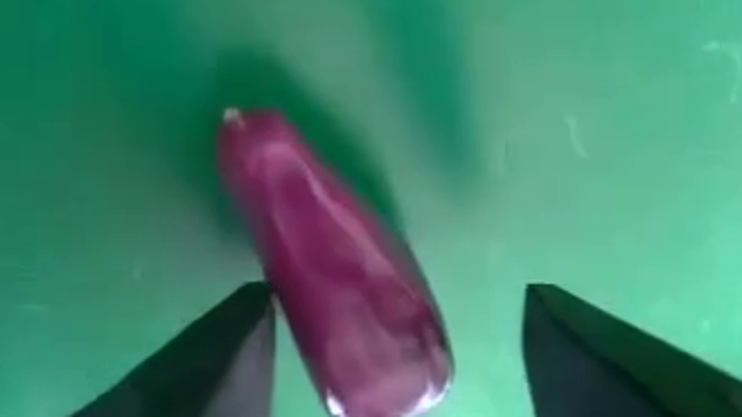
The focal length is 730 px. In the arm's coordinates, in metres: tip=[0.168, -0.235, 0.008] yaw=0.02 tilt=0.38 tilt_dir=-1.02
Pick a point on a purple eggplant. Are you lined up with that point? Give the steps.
Purple eggplant: at (337, 262)
Spot straight below the gripper: (399, 311)
Error right in the picture ≈ -0.011 m
Error up in the picture ≈ 0.017 m
Picture right, in the arm's axes = (cos(yaw), sin(yaw)) = (cos(0.02), sin(0.02)) = (1.000, 0.020)
Picture up, in the arm's axes = (-sin(yaw), cos(yaw)) = (-0.020, 1.000)
Move = error right × picture right + error up × picture up = -0.011 × (1.000, 0.020) + 0.017 × (-0.020, 1.000) = (-0.011, 0.017) m
New position = tip + move = (0.168, -0.235) + (-0.011, 0.017) = (0.157, -0.218) m
Length of the move = √((-0.011)² + 0.017²) = 0.02025 m
Lined up (within 0.02 m)? 0.02025 ≥ 0.02, so no
